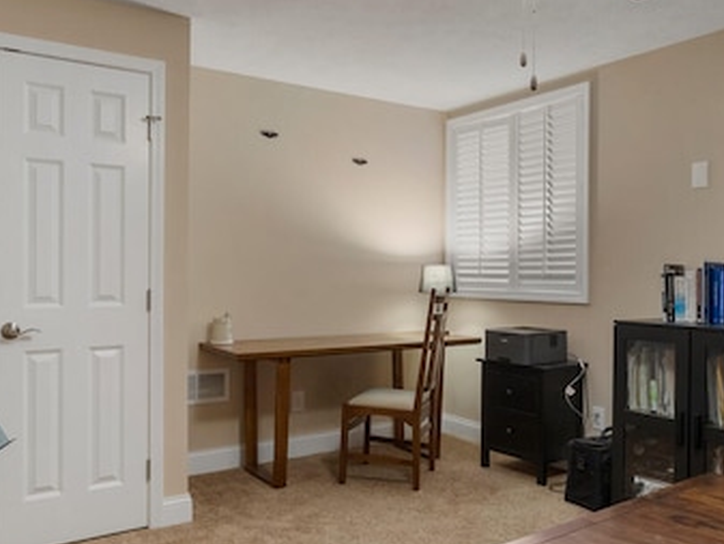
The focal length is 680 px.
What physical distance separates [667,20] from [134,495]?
131 inches

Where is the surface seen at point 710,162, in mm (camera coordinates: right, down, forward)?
(1751, -547, 3378)

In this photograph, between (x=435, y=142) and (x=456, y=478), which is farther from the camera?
(x=435, y=142)

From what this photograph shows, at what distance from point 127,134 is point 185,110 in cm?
30

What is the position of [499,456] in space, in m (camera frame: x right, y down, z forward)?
(0.90, 1.21, 4.36)

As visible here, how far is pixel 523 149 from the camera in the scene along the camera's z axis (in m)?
4.43

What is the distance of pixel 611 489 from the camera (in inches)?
133

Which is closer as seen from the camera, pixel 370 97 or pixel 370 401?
pixel 370 401

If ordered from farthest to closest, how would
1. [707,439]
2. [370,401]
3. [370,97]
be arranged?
[370,97] > [370,401] > [707,439]

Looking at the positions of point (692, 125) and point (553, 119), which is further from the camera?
point (553, 119)

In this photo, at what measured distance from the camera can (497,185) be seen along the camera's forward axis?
464 cm

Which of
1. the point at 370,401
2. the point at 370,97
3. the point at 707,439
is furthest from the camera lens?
the point at 370,97

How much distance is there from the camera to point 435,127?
5065 millimetres

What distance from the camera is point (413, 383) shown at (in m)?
4.79

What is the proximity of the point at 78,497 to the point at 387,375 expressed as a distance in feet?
7.56

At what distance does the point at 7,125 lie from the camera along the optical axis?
9.44ft

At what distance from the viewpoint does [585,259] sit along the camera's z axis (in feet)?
13.2

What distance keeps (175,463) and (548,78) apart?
10.1 ft

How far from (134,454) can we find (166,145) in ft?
4.73

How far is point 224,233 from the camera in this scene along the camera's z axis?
4.19 m

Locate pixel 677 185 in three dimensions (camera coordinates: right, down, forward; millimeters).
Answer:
(1657, -447, 3524)

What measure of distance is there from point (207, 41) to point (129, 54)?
22.8 inches

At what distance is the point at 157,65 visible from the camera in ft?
10.5
